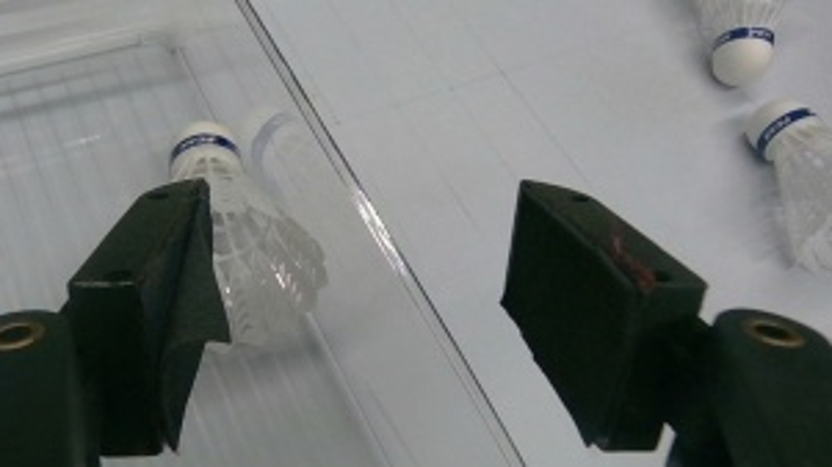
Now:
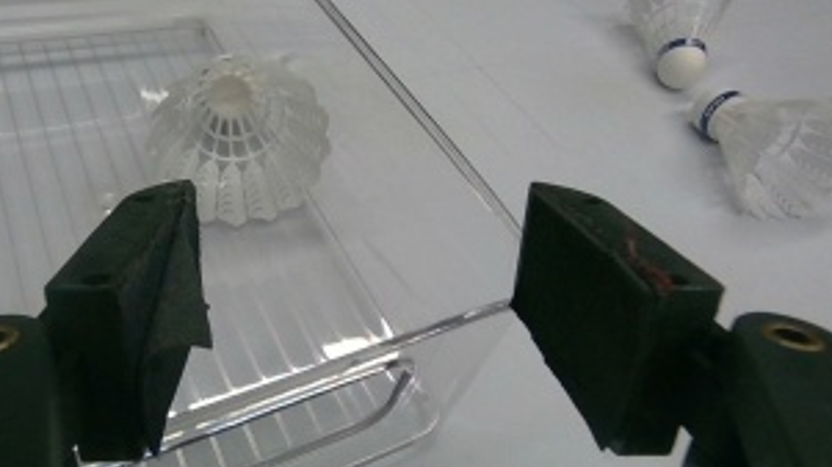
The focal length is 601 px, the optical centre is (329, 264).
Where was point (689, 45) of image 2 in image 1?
[754, 36]
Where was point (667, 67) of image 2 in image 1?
[724, 60]
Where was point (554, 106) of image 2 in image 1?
[587, 124]
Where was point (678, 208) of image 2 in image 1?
[721, 265]
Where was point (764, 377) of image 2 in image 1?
on the gripper
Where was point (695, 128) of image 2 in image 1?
[749, 145]
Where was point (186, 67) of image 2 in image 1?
[153, 108]
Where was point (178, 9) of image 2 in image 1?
[140, 13]
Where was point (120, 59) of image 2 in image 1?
[74, 103]
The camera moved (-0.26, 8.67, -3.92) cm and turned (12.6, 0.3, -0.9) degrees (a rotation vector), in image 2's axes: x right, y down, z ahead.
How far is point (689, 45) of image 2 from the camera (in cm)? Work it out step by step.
Match in image 1: (754, 36)
Lens distortion: small
With the camera's turn undone = (754, 36) rotated by (-12.6, -0.3, 0.9) degrees = (729, 184)
Parallax in y = 184 - 45 = 139 px
Pixels from centre = 184 - 264 = -80 px
Depth = (focal length * move down - pixels from centre * move ahead) / parallax = (601 * 8.67 - (-80) * (-3.92)) / 139 = (5210.67 - 313.6) / 139 = 4897.07 / 139 = 35.2 cm
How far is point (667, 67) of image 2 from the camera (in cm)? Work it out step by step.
Match in image 1: (724, 60)
Lens distortion: small
With the camera's turn undone = (724, 60) rotated by (-12.6, -0.3, 0.9) degrees = (703, 205)
Parallax in y = 205 - 67 = 138 px
Pixels from centre = 205 - 264 = -59 px
Depth = (focal length * move down - pixels from centre * move ahead) / parallax = (601 * 8.67 - (-59) * (-3.92)) / 138 = (5210.67 - 231.28) / 138 = 4979.39 / 138 = 36.1 cm
